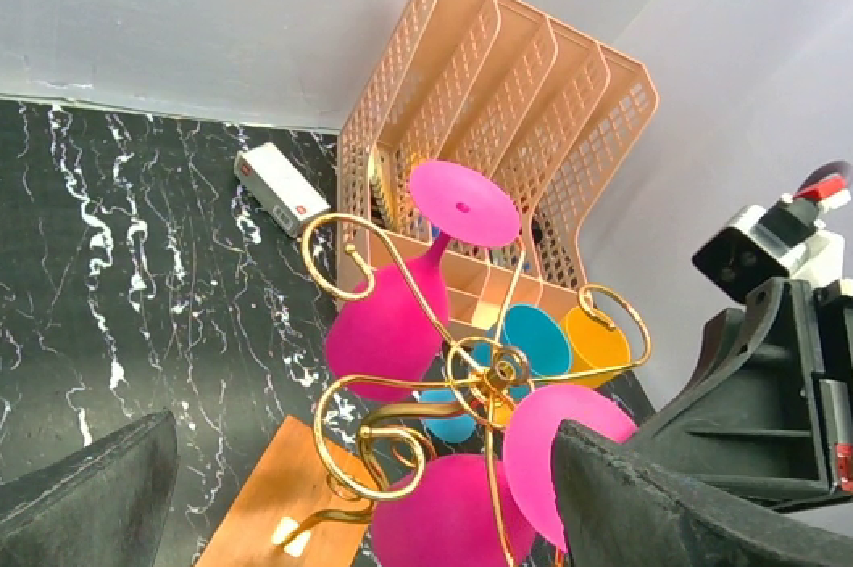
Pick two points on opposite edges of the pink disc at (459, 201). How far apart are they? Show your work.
Actual size ≈ 7.5 cm
Endpoints: (411, 174), (517, 234)
Apparent size = √((517 - 411)² + (234 - 174)²) = 122 px
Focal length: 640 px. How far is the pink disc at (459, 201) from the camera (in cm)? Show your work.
Depth = focal length × actual size / apparent size = 640 × 7.5 / 122 = 39.3 cm
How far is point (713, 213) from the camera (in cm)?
85.1
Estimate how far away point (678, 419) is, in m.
0.274
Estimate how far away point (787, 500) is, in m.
0.262
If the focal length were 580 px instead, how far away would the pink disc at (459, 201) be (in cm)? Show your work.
Depth = focal length × actual size / apparent size = 580 × 7.5 / 122 = 35.7 cm
